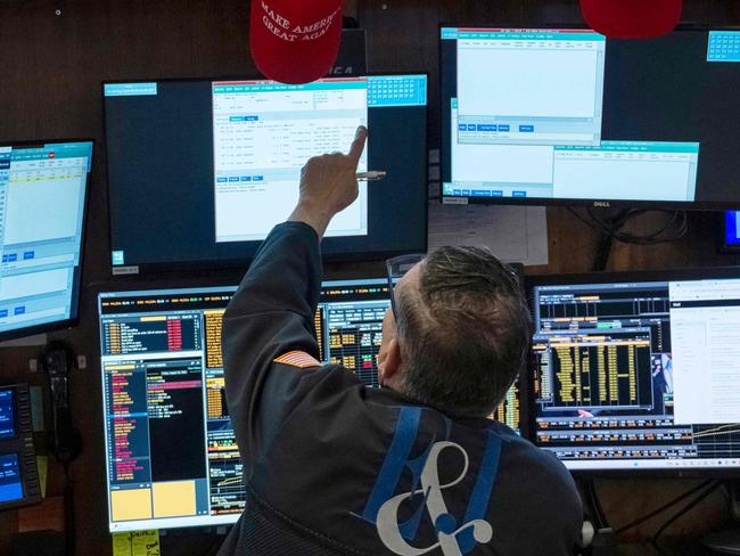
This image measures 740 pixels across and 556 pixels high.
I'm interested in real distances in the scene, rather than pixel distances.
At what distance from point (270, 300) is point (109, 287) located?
1.68 feet

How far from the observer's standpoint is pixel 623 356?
180cm

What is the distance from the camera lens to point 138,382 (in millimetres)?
1722

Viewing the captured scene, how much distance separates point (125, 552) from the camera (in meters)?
1.78

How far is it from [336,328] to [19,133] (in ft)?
2.24

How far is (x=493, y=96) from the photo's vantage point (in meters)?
1.71

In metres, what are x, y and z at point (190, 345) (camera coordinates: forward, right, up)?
(1.73, -0.32, -0.12)

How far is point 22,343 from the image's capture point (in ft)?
6.01

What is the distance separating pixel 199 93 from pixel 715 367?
3.44 feet

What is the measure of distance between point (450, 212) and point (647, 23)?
0.71 m

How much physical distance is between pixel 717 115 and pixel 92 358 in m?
1.17

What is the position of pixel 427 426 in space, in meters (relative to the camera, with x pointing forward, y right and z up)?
(1.13, 0.07, -0.17)

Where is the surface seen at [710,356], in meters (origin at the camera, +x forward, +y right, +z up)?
(1.80, 0.62, -0.14)

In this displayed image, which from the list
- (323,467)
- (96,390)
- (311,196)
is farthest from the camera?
(96,390)

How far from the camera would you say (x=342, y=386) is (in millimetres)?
1215

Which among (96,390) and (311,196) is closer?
(311,196)

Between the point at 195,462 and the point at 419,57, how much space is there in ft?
2.76

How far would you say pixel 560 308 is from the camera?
1.81 metres

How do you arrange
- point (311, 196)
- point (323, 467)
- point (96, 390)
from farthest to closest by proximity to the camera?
point (96, 390) → point (311, 196) → point (323, 467)

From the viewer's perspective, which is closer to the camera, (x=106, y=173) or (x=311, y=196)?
(x=311, y=196)

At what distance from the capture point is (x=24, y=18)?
177cm

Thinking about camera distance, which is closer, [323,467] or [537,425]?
[323,467]

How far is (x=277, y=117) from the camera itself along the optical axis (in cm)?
172
